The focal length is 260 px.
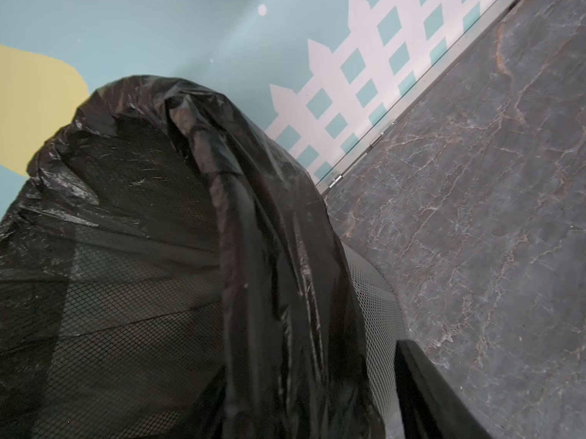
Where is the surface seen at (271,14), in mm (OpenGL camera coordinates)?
(-19, 178, -239)

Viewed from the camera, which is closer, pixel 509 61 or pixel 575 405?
pixel 575 405

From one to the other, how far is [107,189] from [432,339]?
0.32m

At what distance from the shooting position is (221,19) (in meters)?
0.23

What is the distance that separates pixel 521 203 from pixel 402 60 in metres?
0.22

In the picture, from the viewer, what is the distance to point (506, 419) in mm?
221

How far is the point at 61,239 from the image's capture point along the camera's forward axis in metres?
0.21

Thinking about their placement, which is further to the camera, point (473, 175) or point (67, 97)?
point (473, 175)

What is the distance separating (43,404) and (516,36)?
0.56m

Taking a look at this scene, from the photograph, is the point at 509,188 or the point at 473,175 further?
the point at 473,175

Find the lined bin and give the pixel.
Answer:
(231, 236)

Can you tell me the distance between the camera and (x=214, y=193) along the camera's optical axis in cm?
7.5

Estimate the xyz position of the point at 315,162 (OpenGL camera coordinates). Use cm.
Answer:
(3.6, 8.1, -38.5)

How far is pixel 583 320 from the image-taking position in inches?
8.03

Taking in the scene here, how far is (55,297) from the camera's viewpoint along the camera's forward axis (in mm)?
209

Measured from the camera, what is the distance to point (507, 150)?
10.43 inches

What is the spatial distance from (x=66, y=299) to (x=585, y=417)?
0.42 metres

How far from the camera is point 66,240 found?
0.21 m
